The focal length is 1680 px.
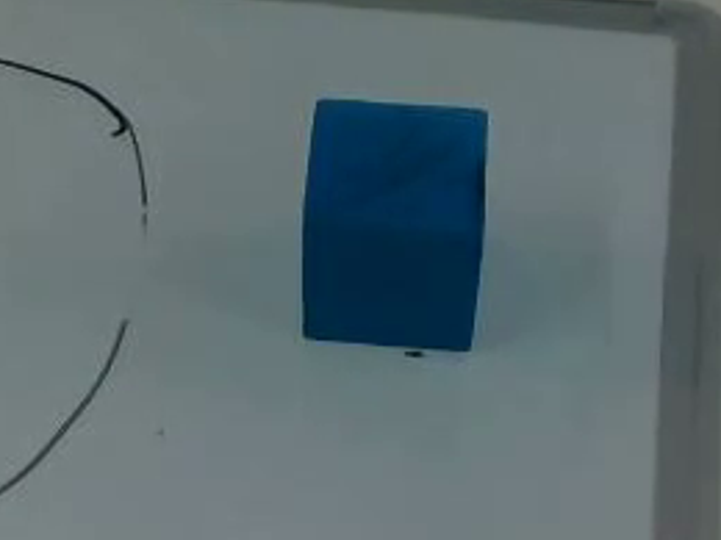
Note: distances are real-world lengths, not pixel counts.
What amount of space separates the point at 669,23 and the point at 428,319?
16.9cm

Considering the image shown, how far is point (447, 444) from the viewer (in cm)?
45.9

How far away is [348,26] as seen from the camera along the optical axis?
22.90 inches

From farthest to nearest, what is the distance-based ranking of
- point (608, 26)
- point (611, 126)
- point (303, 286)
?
1. point (608, 26)
2. point (611, 126)
3. point (303, 286)

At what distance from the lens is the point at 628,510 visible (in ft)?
1.460

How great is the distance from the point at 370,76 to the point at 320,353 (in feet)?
0.399

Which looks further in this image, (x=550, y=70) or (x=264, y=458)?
(x=550, y=70)

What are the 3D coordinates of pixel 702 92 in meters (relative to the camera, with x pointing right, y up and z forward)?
(0.110, 0.057, 0.559)

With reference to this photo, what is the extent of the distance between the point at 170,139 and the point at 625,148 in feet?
0.472

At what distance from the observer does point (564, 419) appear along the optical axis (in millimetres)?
465

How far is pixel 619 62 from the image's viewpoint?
22.39 inches

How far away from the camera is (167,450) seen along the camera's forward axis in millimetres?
457

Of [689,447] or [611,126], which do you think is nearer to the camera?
[689,447]

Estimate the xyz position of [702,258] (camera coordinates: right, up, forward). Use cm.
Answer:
(10.1, 0.3, 50.9)

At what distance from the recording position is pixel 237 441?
45.9cm

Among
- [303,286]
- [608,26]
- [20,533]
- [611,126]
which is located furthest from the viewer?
[608,26]

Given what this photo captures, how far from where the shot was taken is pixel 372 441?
0.459 m

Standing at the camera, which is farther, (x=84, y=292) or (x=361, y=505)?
(x=84, y=292)

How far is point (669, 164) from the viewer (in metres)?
0.536

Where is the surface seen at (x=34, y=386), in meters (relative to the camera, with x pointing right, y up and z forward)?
(-0.092, -0.033, 0.472)

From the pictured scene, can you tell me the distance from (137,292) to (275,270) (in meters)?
0.042

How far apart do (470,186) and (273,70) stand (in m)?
0.133

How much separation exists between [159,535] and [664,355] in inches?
5.99
